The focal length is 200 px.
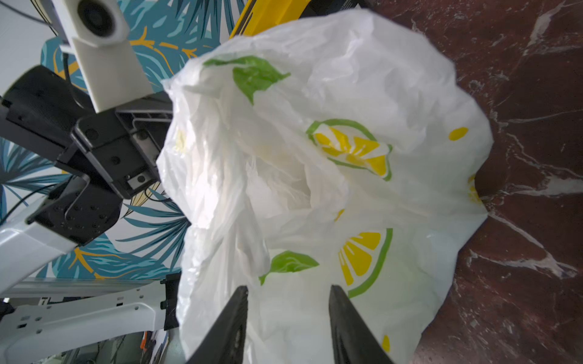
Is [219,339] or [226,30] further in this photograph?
[226,30]

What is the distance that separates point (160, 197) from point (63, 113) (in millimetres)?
467

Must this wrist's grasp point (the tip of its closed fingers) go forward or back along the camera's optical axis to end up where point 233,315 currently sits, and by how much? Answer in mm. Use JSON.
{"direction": "back", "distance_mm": 21}

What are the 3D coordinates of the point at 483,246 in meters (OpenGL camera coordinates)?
(0.197, -0.063, -0.204)

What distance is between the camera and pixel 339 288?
0.288 feet

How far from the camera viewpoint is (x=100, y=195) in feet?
0.729

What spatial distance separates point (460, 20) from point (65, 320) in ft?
2.245

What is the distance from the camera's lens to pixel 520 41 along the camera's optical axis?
22.7 cm

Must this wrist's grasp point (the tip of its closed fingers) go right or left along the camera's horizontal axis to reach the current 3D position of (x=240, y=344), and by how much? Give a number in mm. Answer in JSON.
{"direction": "left", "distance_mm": 19}

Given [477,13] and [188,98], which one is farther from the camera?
[477,13]

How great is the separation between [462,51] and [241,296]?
369mm

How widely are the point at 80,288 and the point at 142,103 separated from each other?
0.726 m

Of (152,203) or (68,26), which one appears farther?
(152,203)

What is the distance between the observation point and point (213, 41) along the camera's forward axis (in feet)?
1.755

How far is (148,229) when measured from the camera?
2.083 feet

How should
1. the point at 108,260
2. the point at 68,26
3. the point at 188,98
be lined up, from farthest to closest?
the point at 108,260 > the point at 68,26 > the point at 188,98

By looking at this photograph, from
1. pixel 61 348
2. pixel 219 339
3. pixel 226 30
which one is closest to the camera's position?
pixel 219 339

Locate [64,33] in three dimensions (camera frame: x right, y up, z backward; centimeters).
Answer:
(-15.7, 9.6, -14.4)

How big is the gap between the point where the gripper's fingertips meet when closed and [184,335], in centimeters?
5.3

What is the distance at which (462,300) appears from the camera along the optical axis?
0.671ft

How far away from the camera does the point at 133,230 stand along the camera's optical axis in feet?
2.017

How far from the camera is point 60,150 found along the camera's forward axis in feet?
0.687

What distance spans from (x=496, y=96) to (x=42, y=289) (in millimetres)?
996

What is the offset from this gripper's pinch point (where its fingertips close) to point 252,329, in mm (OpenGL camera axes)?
(-19, -26, -17)

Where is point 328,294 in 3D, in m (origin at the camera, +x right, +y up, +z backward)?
(0.029, -0.074, -0.141)

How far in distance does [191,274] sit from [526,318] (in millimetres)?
270

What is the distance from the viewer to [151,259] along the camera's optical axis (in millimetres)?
679
